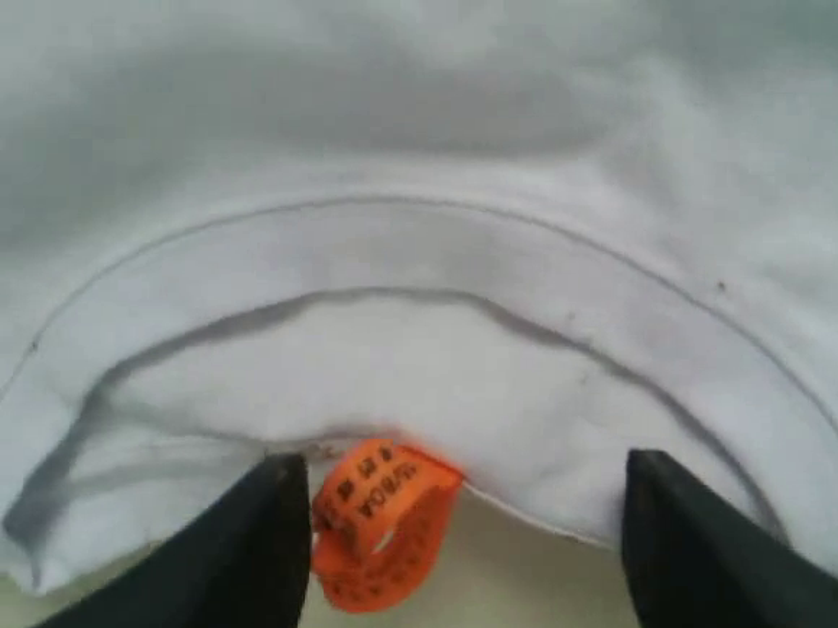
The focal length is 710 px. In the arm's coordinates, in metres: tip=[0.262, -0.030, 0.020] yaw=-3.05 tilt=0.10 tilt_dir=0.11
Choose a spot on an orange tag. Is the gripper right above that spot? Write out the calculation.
Orange tag: at (383, 506)
Going straight down, the gripper lands at: (482, 422)
Gap right in the picture ≈ -0.018 m
Gap up in the picture ≈ -0.010 m
Picture right, in the arm's axes = (cos(yaw), sin(yaw)) = (cos(-3.05), sin(-3.05)) = (-0.996, -0.091)
Picture up, in the arm's axes = (-sin(yaw), cos(yaw)) = (0.091, -0.996)
Move = gap right · picture right + gap up · picture up = -0.018 · (-0.996, -0.091) + (-0.010) · (0.091, -0.996) = (0.017, 0.012) m
New position = tip + move = (0.262, -0.030) + (0.017, 0.012) = (0.279, -0.018) m
Length of the move = √(0.017² + 0.012²) = 0.021 m
Lined up (within 0.02 m)? 0.021 ≥ 0.02, so no
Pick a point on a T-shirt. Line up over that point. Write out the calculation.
T-shirt: at (541, 238)
Going straight down, the gripper lands at: (482, 422)
Gap right in the picture ≈ 0.009 m
Gap up in the picture ≈ 0.037 m
Picture right, in the arm's axes = (cos(yaw), sin(yaw)) = (cos(-3.05), sin(-3.05)) = (-0.996, -0.091)
Picture up, in the arm's axes = (-sin(yaw), cos(yaw)) = (0.091, -0.996)
Move = gap right · picture right + gap up · picture up = 0.009 · (-0.996, -0.091) + 0.037 · (0.091, -0.996) = (-0.006, -0.038) m
New position = tip + move = (0.262, -0.030) + (-0.006, -0.038) = (0.256, -0.068) m
Length of the move = √((-0.006)² + (-0.038)²) = 0.038 m
Lined up before the move (within 0.02 m)? 0.038 ≥ 0.02, so no
